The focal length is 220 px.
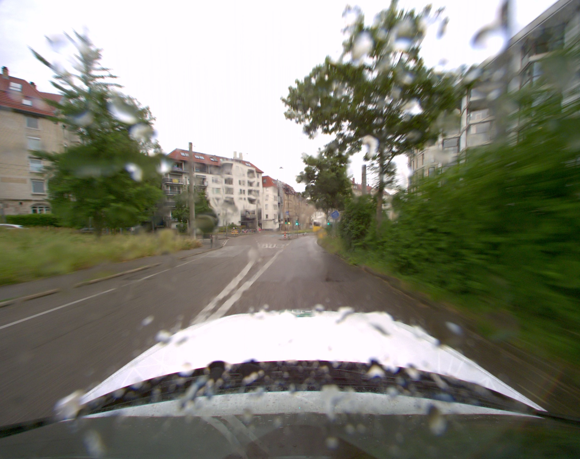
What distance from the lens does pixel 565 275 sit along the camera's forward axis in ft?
7.50

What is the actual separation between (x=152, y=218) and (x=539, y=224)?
17934mm

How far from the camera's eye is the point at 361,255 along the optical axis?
9.21 meters

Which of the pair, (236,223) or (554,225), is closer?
(554,225)

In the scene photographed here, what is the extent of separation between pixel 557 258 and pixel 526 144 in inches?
55.9

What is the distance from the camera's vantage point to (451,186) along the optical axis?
3985 millimetres

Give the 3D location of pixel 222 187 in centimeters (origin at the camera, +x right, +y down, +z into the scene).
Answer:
(-2025, -1131, 6100)

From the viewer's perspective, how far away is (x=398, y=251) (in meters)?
5.81

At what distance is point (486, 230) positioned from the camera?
3.36 metres

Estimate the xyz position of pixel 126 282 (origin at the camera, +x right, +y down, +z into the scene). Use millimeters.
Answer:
(-5434, 1726, 7027)

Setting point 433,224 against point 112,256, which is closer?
point 433,224

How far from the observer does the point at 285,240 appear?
2933 cm

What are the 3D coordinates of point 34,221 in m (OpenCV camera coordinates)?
(-34.77, -0.89, 29.10)

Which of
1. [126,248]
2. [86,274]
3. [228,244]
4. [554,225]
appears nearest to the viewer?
[554,225]

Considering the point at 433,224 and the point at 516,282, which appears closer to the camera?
the point at 516,282

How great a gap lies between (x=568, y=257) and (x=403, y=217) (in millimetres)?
3552

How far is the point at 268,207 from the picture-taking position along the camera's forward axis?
71.4 m

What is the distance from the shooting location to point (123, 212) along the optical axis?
1259 cm

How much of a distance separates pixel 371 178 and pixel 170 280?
832 cm

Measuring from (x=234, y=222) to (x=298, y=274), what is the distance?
2316 inches

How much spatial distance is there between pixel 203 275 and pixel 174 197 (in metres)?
41.8

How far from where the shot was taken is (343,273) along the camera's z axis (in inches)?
296

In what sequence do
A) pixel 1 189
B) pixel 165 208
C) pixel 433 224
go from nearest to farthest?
pixel 433 224 → pixel 1 189 → pixel 165 208
